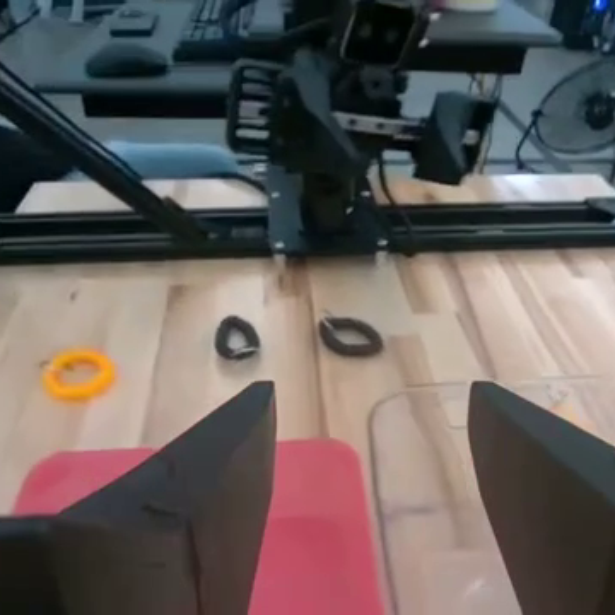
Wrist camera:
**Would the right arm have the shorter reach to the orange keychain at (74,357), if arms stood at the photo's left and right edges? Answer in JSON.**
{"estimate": "no"}

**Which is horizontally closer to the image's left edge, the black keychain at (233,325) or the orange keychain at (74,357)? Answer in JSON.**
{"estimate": "the orange keychain"}

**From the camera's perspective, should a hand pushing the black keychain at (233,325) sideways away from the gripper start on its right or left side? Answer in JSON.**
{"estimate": "right"}

